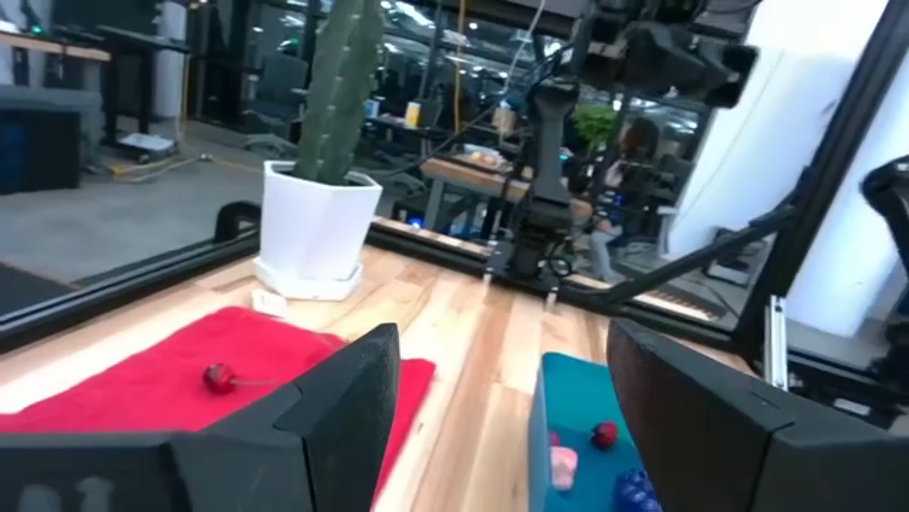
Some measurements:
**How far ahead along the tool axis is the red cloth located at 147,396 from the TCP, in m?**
0.185 metres along the approach axis.

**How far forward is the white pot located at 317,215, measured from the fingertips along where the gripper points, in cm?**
About 39.9 centimetres along the axis.

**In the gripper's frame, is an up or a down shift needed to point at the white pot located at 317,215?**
It's down in the gripper's frame.

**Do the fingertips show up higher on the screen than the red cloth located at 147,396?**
Yes.

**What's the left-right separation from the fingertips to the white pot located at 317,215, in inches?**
From here, 6.7 inches to the left.

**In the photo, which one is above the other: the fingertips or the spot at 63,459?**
In the photo, the fingertips are above the spot at 63,459.

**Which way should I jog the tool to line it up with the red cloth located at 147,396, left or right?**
Left, I think.

